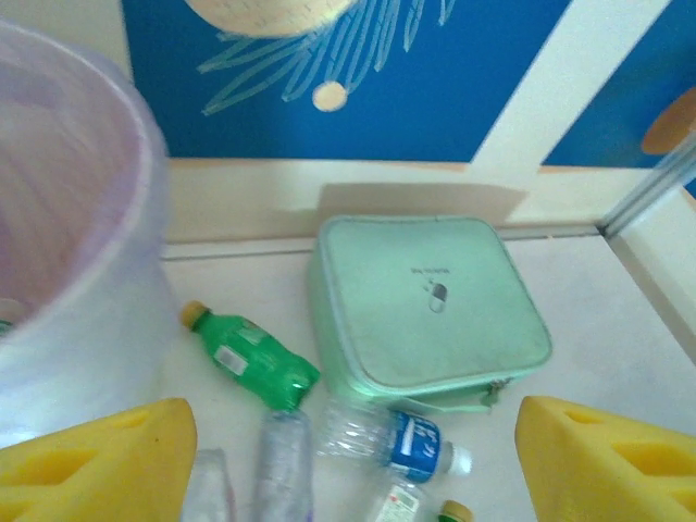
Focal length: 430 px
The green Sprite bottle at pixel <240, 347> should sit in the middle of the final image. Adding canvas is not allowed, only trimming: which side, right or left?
right
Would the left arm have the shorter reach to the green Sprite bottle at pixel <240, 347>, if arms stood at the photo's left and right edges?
yes
